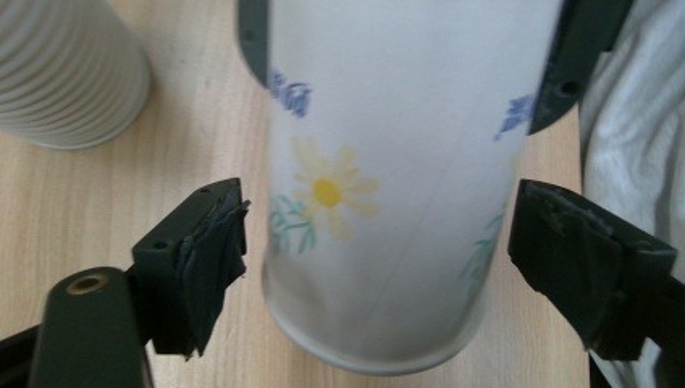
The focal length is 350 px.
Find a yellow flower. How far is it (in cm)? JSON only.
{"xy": [336, 186], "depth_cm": 6.0}
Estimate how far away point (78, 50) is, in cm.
12.6
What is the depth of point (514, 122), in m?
0.064
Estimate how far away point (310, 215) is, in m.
0.072
